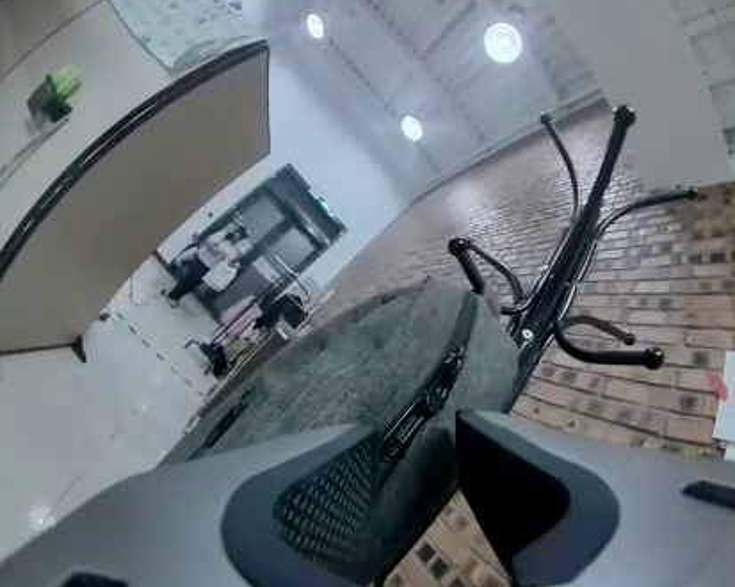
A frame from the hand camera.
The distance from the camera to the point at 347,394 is 0.1 m.
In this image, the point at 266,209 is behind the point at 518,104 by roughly 1.5 m.
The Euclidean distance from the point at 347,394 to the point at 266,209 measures 5.1 m.
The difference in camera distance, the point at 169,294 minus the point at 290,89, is -0.6 m.
